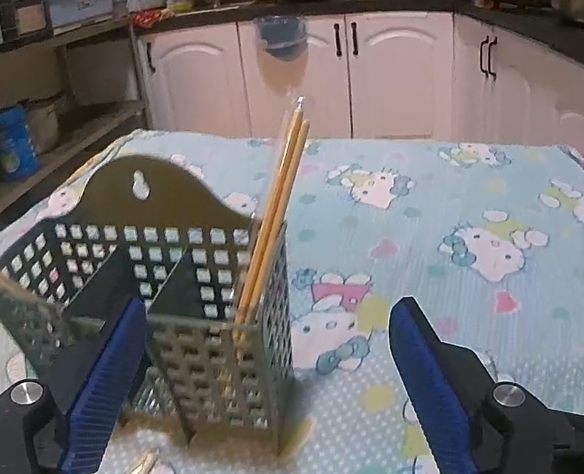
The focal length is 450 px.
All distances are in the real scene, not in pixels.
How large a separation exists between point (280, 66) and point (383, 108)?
42.8cm

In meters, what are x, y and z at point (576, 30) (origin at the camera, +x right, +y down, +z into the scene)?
(0.513, -0.348, 0.615)

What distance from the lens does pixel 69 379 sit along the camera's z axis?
7.9 cm

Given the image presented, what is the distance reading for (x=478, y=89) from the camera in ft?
4.155

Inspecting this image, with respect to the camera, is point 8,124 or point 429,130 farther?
point 429,130

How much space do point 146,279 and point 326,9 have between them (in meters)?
1.474

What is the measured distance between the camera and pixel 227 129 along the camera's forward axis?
1.780 metres

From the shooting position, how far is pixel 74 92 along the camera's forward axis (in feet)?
5.676

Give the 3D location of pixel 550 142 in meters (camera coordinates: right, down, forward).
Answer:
(0.524, -0.178, 0.783)

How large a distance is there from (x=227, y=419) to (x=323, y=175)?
385 mm

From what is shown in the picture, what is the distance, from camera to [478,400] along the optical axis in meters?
0.078

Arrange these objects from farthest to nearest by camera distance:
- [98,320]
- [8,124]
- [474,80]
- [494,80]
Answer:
[474,80] → [494,80] → [8,124] → [98,320]

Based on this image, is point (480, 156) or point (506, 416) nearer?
point (506, 416)

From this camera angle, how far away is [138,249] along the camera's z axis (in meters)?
0.279

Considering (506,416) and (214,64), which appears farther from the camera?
(214,64)

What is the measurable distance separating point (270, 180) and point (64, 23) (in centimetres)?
115.8

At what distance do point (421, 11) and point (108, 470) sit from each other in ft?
5.388

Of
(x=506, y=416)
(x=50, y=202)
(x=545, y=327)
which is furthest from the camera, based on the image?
(x=50, y=202)

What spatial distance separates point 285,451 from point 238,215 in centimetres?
14.6

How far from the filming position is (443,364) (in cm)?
9.0

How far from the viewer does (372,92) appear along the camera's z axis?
1623mm

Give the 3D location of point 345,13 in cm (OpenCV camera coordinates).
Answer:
(20.2, -80.5, 147.4)

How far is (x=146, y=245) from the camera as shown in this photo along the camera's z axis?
27.4 cm
